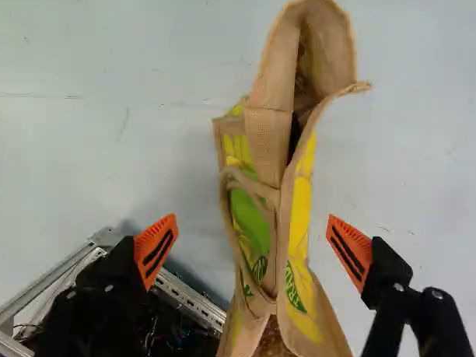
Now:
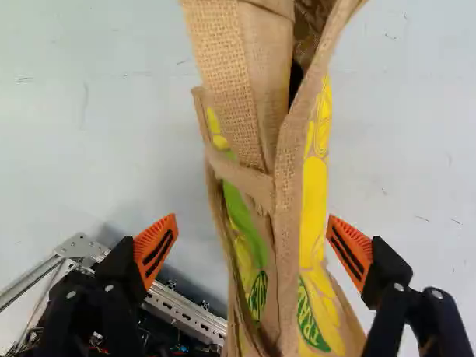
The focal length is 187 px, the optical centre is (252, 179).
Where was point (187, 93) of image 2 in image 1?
[208, 121]
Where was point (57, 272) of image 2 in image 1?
[85, 260]
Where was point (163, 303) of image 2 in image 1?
[172, 290]
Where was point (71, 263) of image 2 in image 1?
[100, 251]
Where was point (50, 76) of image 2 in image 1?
[98, 98]
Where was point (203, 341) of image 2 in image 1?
[202, 326]
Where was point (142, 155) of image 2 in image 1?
[166, 165]
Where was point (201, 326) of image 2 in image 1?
[202, 312]
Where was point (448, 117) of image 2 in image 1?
[402, 152]
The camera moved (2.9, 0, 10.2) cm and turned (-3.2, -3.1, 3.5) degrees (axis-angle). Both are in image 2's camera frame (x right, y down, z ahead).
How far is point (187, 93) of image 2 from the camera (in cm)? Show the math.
Same point in image 1: (208, 121)
Lens distortion: small
With the camera's turn undone = (208, 121) rotated by (3.2, 3.1, -3.5) degrees = (214, 113)
Disparity in x = 214 - 187 = 27 px
Pixels from centre = 214 - 252 = -38 px
Depth = (focal length × move right - pixels from centre × move ahead) / disparity = (187 × 2.9 - (-38) × 10.2) / 27 = (542.3 - (-387.6)) / 27 = 929.9 / 27 = 34.4 cm
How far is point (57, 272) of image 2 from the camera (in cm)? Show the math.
Same point in image 1: (85, 260)
Lens distortion: too large to triangulate
Estimated depth ≈ 36.4 cm
